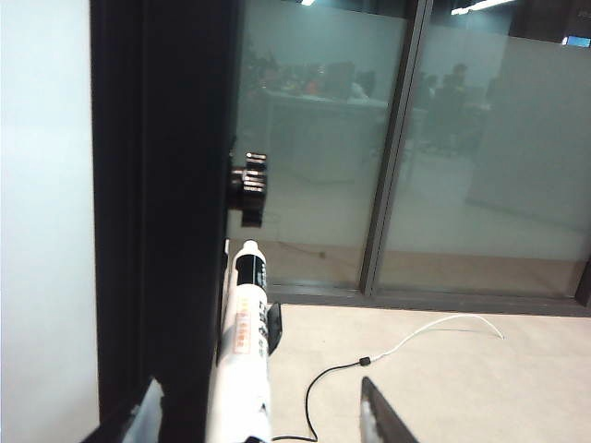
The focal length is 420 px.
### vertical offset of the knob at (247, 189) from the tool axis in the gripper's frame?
up: 1.1 in

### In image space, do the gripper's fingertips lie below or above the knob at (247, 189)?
below

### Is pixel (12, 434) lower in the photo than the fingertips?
yes

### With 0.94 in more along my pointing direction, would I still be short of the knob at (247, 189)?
yes

